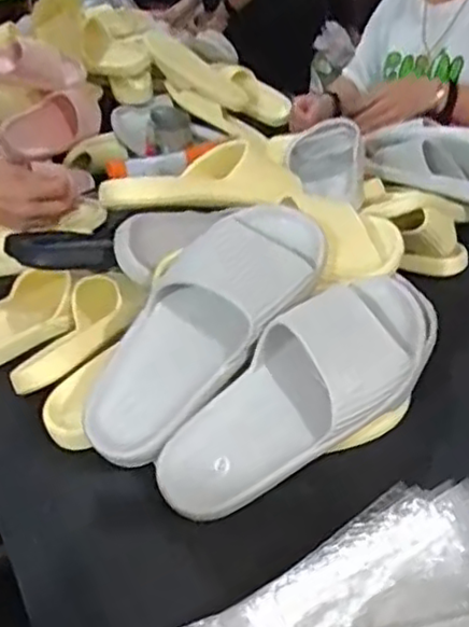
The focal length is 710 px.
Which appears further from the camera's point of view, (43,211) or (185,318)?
(43,211)

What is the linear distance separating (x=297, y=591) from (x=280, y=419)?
0.535ft

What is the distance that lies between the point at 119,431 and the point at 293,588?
0.708 ft

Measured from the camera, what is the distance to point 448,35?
1.570 m

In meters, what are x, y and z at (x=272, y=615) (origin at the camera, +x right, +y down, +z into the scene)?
(0.025, 0.198, 0.450)

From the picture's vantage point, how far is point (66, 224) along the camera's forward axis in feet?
3.277

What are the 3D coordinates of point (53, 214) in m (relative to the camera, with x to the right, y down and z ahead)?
(-0.235, -0.125, 0.978)

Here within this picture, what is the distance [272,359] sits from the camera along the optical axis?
1.996 feet

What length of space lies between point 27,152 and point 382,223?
0.914 meters

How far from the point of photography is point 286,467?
1.883ft

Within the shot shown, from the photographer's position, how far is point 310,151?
3.405ft

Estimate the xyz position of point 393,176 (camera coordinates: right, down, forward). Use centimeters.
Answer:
(23.1, -19.6, 104.8)

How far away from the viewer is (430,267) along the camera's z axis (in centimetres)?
89.8

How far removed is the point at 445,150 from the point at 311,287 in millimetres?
489

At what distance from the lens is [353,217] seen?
74.1cm

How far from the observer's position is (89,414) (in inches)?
24.04

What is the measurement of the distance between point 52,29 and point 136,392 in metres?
1.354

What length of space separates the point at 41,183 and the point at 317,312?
482 millimetres

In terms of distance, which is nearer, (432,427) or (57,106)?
(432,427)

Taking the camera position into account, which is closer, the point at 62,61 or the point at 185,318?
the point at 185,318

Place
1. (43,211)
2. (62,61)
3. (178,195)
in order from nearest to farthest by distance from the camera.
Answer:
(178,195) < (43,211) < (62,61)

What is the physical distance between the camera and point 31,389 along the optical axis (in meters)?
0.698

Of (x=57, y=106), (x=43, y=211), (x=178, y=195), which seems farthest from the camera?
(x=57, y=106)
